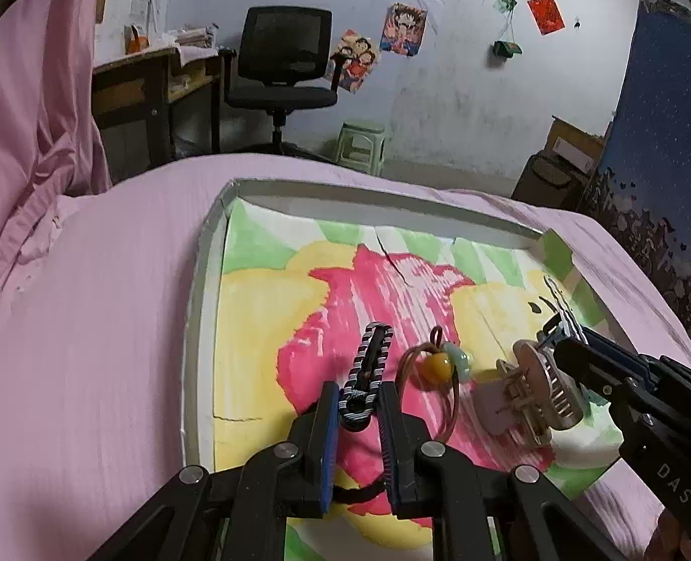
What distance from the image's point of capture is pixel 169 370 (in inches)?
5.07

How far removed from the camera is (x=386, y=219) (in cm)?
26.7

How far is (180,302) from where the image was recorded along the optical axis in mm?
162

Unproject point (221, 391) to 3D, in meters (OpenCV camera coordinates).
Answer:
(-0.056, 0.049, 0.125)

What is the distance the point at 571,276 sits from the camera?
27.6 cm

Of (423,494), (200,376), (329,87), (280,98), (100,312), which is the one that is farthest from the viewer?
(329,87)

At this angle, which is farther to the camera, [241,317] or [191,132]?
[191,132]

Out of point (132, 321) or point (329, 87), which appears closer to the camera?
point (132, 321)

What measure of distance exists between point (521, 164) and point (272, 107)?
2.12 metres

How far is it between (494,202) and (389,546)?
0.49m

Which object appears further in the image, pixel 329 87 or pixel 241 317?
pixel 329 87

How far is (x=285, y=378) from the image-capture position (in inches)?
5.54

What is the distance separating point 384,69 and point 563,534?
81.87 inches

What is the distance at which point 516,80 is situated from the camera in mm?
1689

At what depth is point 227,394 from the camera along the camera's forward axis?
0.12 metres

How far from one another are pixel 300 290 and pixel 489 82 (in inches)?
92.01

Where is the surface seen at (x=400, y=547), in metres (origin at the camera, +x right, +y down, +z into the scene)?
(0.019, 0.095, 0.079)

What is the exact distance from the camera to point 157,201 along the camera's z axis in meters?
0.25

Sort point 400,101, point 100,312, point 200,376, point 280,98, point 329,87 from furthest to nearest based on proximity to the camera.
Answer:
point 400,101, point 329,87, point 280,98, point 100,312, point 200,376

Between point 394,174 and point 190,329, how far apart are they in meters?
2.00

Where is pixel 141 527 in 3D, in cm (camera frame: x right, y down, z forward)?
(-4.4, 5.0, 3.8)

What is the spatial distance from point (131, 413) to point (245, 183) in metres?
0.17

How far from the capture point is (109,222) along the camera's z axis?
21.9 cm
